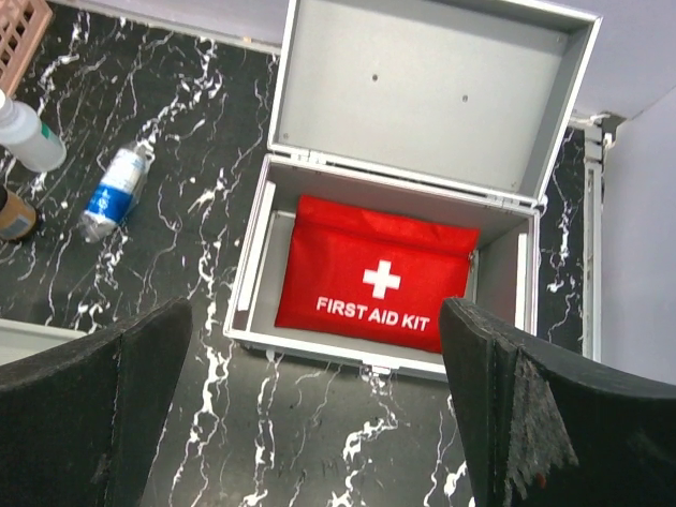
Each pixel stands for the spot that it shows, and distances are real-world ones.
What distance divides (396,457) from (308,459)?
0.089m

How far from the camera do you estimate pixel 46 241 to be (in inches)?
17.25

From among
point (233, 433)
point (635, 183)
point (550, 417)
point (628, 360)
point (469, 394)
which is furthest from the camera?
point (635, 183)

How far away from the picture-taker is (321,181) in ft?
1.286

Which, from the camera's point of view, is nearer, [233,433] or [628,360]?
[233,433]

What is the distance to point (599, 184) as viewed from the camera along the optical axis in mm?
567

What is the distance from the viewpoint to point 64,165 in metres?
0.464

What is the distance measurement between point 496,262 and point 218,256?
0.295m

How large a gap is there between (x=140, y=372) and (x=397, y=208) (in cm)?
34.1

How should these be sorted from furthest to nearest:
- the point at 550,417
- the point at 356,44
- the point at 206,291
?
the point at 206,291
the point at 356,44
the point at 550,417

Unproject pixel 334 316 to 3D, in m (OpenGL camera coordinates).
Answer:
(-0.004, -0.063, -0.422)

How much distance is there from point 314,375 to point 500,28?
1.225 ft

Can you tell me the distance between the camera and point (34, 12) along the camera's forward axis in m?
0.492

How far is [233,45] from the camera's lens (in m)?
0.537

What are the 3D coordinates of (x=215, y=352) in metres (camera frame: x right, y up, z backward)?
(-0.125, -0.101, -0.428)

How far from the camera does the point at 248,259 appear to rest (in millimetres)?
345

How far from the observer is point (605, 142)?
59.6 cm

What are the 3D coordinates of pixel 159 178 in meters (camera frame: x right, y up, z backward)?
(-0.201, 0.084, -0.473)

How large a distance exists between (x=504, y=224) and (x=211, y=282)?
306 mm

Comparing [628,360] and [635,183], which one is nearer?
[628,360]

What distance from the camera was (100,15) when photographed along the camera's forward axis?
52.5cm

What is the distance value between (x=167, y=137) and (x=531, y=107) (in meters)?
0.392
